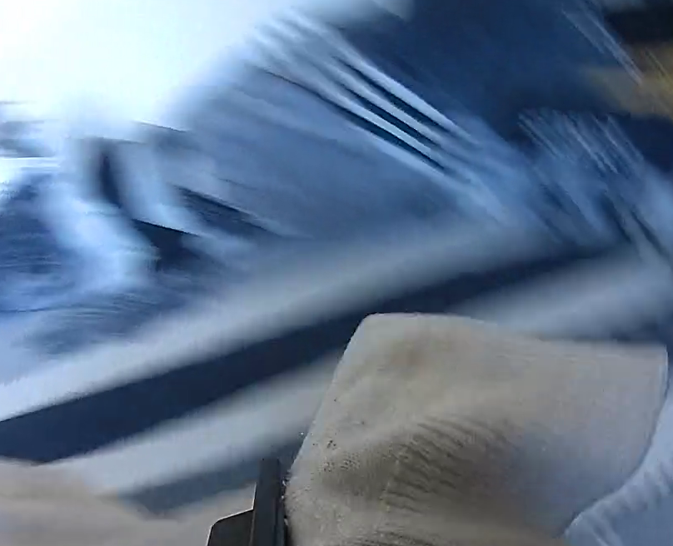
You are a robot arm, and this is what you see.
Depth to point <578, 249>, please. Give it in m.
That's 0.531 m.
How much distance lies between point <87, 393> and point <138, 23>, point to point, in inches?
Best guess: 41.8 in.
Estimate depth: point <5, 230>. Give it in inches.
Depth: 30.1 in.
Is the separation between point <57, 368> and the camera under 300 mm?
No.
